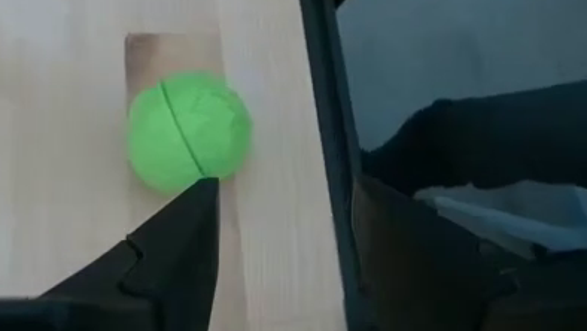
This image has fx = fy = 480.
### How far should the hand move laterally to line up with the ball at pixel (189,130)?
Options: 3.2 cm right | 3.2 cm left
3.2 cm left

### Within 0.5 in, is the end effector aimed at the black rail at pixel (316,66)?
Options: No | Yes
No

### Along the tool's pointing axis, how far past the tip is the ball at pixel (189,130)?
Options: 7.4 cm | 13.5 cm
7.4 cm

